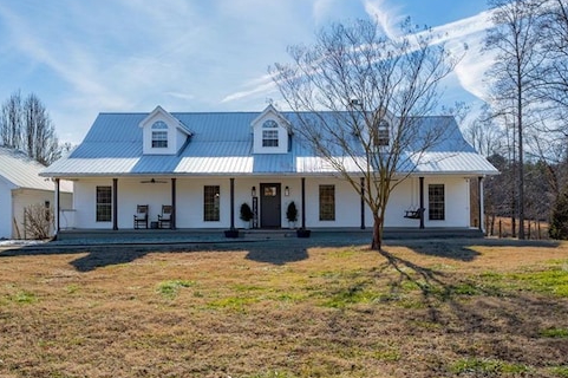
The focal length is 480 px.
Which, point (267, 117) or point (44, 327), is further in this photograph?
point (267, 117)

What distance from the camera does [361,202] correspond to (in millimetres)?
20118

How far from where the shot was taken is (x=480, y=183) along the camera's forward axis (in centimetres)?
1994

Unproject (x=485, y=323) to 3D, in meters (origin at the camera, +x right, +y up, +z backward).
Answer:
(2.53, -1.68, -6.08)

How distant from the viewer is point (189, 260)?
12633 millimetres

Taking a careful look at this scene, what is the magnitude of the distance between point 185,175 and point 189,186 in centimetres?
141

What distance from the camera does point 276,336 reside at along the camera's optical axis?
18.8 ft

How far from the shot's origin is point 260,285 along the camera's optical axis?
29.1 feet

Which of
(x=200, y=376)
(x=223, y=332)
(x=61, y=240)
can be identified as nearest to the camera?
(x=200, y=376)

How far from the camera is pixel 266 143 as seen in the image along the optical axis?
69.7 feet

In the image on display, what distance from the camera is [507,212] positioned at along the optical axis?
33.3m

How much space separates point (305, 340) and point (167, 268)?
20.8ft

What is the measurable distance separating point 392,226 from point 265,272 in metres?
10.9

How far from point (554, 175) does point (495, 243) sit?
1310 centimetres

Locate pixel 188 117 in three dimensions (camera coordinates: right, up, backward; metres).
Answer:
(-4.75, 3.54, -24.06)

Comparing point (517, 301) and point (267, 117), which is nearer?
point (517, 301)

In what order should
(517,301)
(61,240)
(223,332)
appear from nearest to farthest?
(223,332) → (517,301) → (61,240)

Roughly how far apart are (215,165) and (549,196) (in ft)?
60.2

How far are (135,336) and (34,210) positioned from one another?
19.3m

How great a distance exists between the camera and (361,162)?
62.8ft

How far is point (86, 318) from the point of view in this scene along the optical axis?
6.50 meters

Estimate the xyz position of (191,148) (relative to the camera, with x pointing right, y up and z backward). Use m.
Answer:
(-4.16, 1.83, -21.84)
